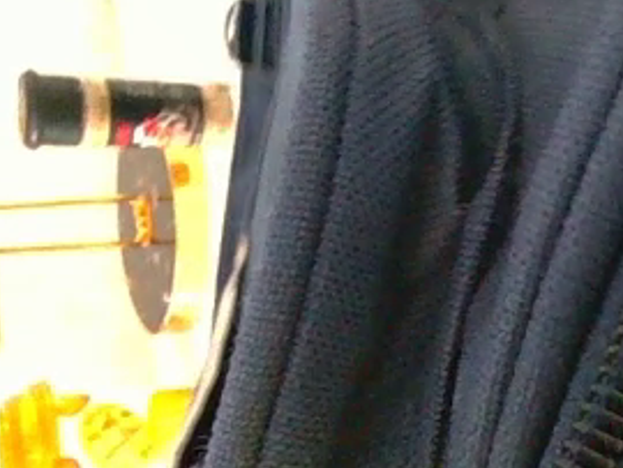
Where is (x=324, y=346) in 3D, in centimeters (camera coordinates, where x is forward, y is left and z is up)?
(9.1, -0.1, -1.1)

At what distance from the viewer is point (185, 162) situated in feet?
1.916

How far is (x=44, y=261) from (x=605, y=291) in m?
0.575

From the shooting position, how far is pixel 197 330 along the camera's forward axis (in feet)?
2.009

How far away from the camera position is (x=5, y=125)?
0.626 m

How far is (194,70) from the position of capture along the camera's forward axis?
589 mm

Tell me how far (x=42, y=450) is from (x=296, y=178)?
0.532 meters

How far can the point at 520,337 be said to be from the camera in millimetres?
75

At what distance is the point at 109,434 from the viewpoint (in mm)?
589

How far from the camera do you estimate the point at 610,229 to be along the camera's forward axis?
0.069m

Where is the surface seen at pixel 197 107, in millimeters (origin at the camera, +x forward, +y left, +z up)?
(520, 60, 69)

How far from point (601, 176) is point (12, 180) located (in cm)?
58.9

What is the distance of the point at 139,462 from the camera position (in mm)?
598

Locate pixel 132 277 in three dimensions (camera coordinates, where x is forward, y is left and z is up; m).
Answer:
(0.651, 0.119, -0.030)

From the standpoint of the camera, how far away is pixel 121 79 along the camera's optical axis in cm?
51.4
